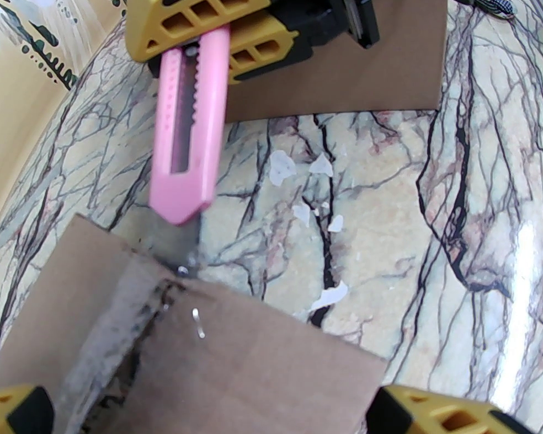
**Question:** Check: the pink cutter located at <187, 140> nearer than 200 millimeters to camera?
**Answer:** yes

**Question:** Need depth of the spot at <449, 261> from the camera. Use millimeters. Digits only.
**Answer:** 252

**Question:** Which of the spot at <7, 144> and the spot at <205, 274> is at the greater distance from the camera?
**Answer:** spot at <7, 144>

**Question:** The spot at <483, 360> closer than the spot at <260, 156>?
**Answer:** yes

